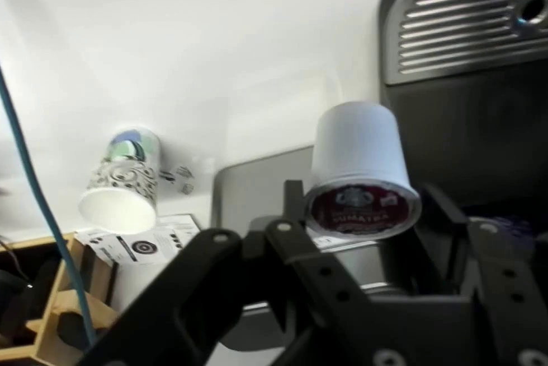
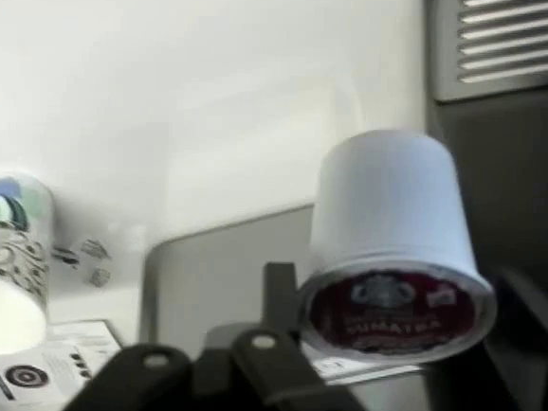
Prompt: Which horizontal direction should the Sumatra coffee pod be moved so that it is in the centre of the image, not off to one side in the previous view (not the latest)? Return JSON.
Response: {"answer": "left"}

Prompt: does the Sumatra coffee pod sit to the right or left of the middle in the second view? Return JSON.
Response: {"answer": "right"}

